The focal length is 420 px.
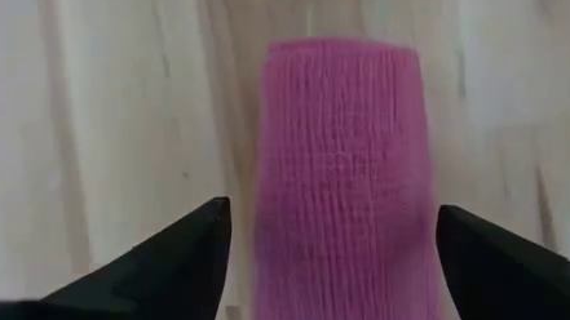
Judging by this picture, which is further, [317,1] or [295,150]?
[317,1]

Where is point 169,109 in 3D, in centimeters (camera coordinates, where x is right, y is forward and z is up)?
(-3.8, 14.1, 1.7)

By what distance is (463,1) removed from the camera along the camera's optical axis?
129 millimetres

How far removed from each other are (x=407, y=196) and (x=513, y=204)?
0.162ft

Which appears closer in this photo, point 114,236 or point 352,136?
point 352,136

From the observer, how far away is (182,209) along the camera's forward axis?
5.67 inches

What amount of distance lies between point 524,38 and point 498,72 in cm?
1.3

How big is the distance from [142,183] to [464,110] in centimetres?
10.9

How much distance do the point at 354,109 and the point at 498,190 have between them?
0.206ft

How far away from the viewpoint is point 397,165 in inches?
4.20

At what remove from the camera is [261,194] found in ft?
0.367

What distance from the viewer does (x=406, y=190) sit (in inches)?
4.24

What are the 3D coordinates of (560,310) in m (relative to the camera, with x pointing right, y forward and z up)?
(0.043, 0.064, -0.023)

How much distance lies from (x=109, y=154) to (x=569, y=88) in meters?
0.152

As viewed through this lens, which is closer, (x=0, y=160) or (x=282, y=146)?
(x=282, y=146)

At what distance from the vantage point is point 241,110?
139 mm

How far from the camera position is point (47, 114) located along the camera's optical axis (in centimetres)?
14.5

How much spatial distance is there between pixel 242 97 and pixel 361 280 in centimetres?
6.9

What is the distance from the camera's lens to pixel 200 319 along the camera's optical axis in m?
0.085

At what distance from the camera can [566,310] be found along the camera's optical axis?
0.206 feet

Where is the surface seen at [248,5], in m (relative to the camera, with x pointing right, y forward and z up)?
(-0.012, 0.136, 0.050)

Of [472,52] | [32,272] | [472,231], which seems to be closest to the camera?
[472,231]

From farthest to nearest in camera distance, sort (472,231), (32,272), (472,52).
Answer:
(32,272), (472,52), (472,231)
